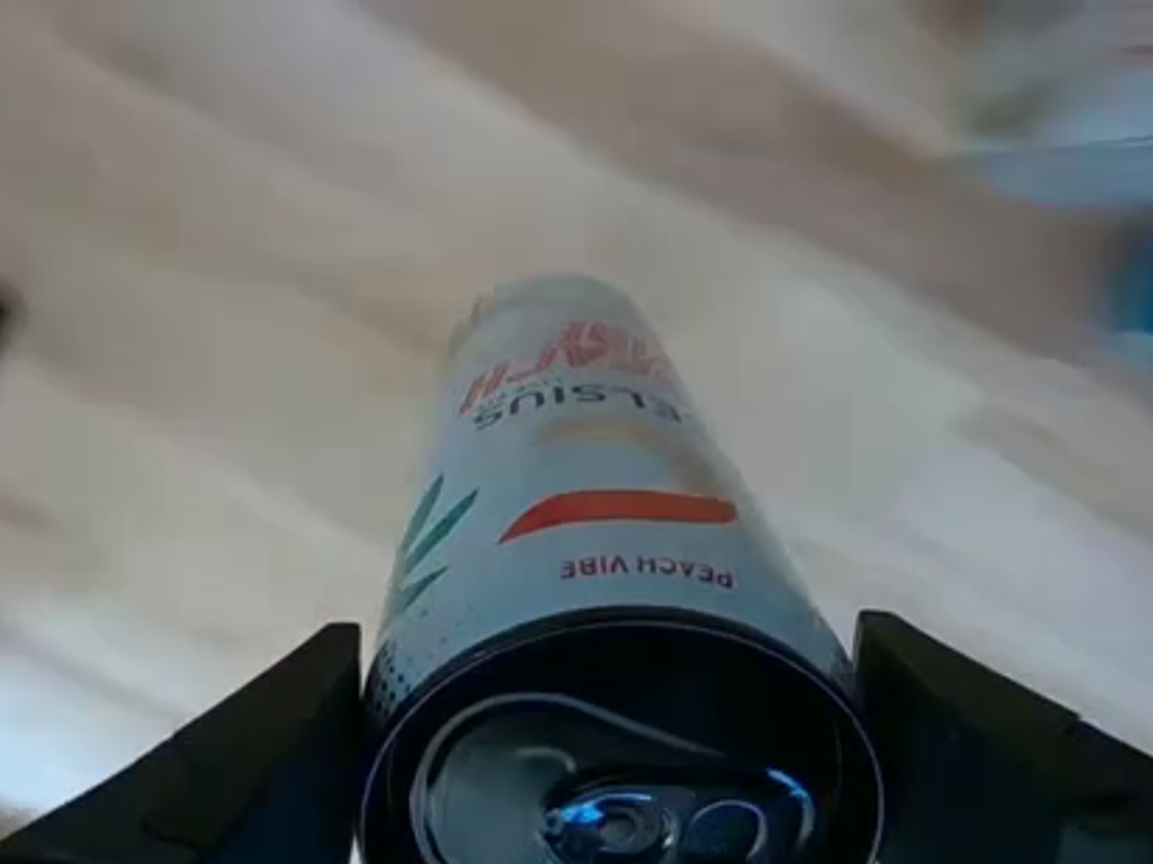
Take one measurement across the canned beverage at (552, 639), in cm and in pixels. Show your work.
Physical span ~ 4.7 cm
Opposite edges: (383, 629), (845, 658)
Apparent span = sqrt((845 - 383)**2 + (658 - 629)**2) = 463 px
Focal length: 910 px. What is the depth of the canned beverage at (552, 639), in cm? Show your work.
Depth = focal length * physical span / apparent span = 910 * 4.7 / 463 = 9.2 cm
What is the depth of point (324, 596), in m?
0.293
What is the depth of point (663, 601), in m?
0.083
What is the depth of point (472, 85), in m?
0.243
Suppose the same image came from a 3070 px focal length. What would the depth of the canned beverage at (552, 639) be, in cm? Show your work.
Depth = focal length * physical span / apparent span = 3070 * 4.7 / 463 = 31.2 cm
